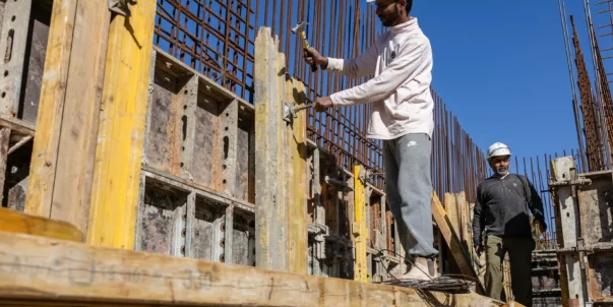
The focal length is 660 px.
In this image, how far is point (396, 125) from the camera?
4281 mm

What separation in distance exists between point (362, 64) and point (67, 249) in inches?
152

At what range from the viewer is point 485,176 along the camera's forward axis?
1594 centimetres

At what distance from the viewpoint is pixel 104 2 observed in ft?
10.8

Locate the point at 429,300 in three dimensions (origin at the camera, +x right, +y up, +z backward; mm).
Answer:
(646, -771, -3430)

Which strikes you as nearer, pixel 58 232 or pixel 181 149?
pixel 58 232

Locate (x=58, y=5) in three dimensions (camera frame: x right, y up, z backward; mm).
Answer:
(-1146, 683, -3045)

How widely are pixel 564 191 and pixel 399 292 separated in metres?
6.09

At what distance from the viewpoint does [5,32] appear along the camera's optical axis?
13.2 feet

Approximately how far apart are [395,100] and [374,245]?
4.23 meters

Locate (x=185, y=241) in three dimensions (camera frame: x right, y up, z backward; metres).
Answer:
(-0.92, -0.67, -5.02)

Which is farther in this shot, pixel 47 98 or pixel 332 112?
pixel 332 112

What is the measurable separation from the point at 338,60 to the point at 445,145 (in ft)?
26.0

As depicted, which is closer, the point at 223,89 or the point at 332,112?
the point at 223,89

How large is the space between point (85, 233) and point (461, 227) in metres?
7.77

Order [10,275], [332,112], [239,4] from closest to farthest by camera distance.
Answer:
[10,275]
[239,4]
[332,112]

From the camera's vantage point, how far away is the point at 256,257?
171 inches

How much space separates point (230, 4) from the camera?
649 cm

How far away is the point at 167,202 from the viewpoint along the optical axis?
501cm

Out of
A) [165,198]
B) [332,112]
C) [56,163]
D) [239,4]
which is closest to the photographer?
[56,163]

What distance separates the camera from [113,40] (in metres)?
3.40

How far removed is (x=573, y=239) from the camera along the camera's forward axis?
8324 millimetres

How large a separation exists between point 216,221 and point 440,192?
712cm
